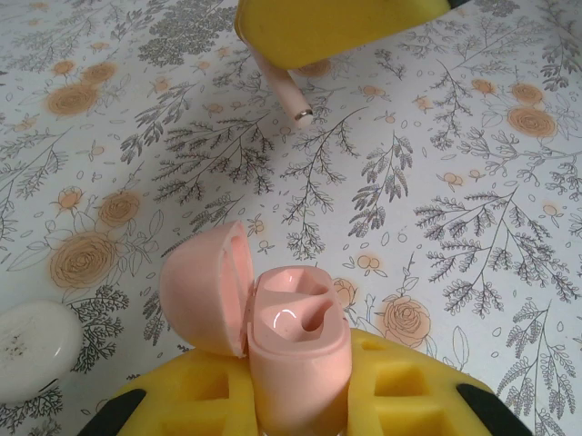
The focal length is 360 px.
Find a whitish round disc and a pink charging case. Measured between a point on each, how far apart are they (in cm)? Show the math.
Whitish round disc: pixel (41, 331), depth: about 17.4 cm
Pink charging case: pixel (285, 322), depth: about 7.5 cm
Difference across the image: about 12.9 cm
Depth difference = 17.4 - 7.5 = 9.9 cm
Distance = sqrt(difference across the image^2 + depth difference^2) = sqrt(12.9^2 + 9.9^2) = 16.3 cm
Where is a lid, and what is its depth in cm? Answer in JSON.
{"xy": [206, 277], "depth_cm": 6.3}
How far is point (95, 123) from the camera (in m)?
0.295
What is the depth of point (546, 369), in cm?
18.5
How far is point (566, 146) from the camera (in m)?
0.282
